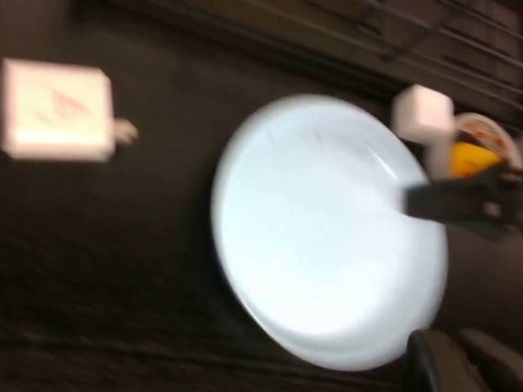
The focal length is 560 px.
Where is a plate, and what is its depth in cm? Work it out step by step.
Position in the image: (335, 272)
Endpoints: (234, 137), (423, 327)
Span in pixels = √((423 - 234)² + (327 - 137)²) = 268 px
Actual span ≈ 19.8 cm
Depth = focal length × actual span / span in pixels = 560 × 19.8 / 268 = 41.4 cm
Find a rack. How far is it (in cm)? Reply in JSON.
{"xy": [463, 48], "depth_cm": 51.9}
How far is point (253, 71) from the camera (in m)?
0.416
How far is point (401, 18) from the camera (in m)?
0.479
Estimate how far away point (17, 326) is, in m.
0.297
